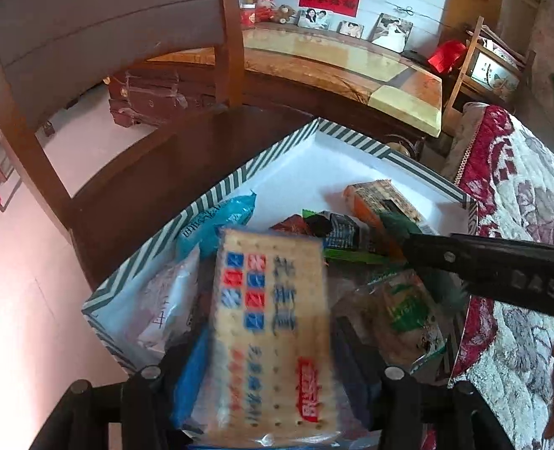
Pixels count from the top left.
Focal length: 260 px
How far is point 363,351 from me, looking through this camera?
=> 3.2 in
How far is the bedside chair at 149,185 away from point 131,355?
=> 7.3 in
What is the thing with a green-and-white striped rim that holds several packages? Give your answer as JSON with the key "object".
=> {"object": "open storage box"}
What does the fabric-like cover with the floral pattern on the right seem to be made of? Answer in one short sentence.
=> It seems to be made of quilted cloth.
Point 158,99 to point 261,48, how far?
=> 18.1 in
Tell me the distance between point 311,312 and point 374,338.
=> 2.0 in
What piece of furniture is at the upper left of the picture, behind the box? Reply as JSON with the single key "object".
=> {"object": "chair"}
